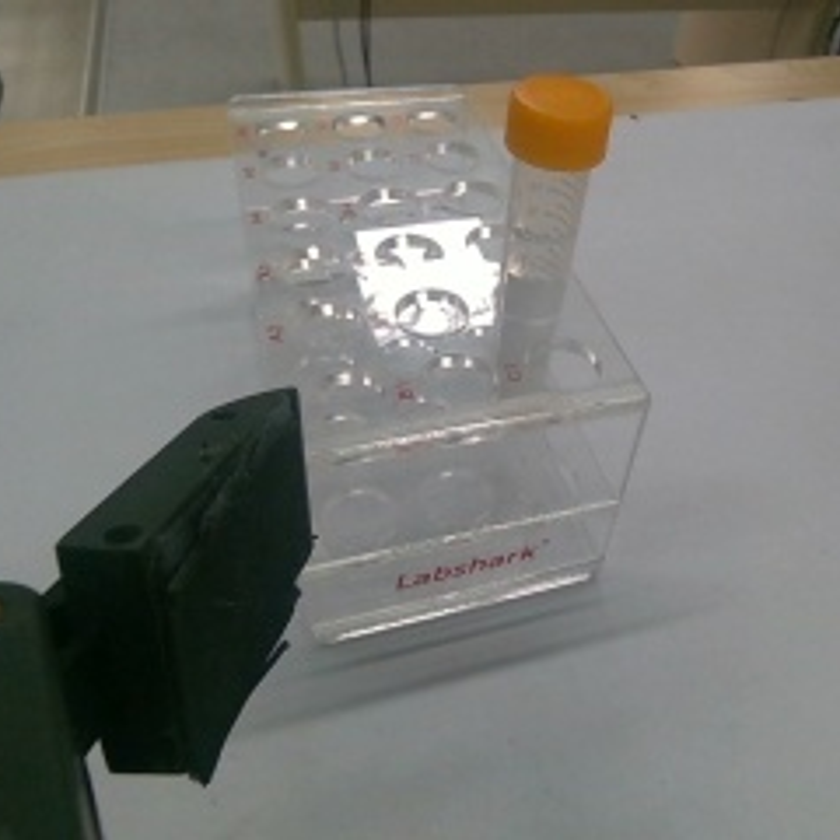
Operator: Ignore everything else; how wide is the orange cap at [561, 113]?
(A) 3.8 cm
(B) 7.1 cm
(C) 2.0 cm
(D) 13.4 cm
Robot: C
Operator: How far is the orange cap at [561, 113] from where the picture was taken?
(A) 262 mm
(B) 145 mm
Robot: B
